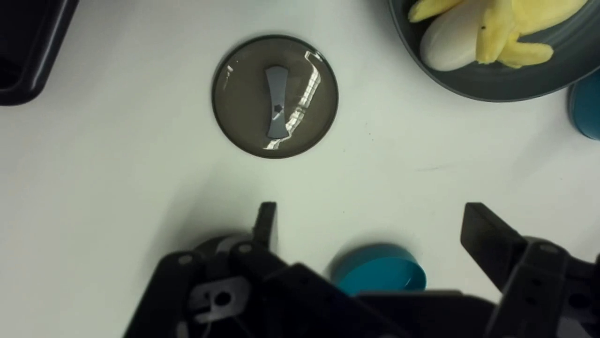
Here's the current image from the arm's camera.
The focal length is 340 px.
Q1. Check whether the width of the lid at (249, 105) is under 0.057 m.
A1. nope

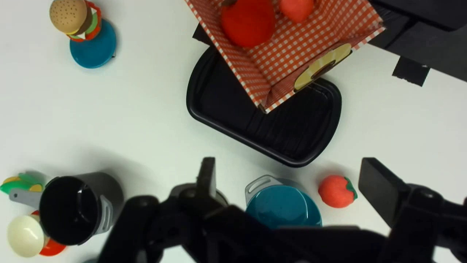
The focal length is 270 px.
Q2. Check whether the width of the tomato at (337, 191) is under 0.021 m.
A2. nope

